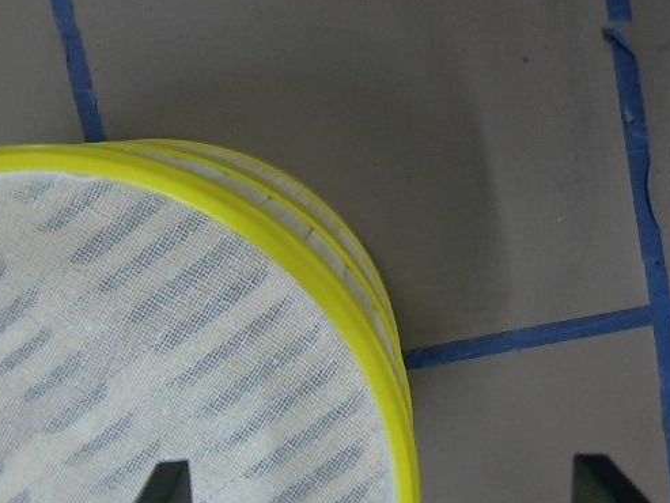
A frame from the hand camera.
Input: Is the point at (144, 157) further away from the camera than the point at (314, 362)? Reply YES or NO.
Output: NO.
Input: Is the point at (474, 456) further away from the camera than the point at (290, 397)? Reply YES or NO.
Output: YES.
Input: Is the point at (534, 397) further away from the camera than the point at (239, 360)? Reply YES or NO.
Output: YES.
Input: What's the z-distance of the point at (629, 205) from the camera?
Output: 0.289 m.
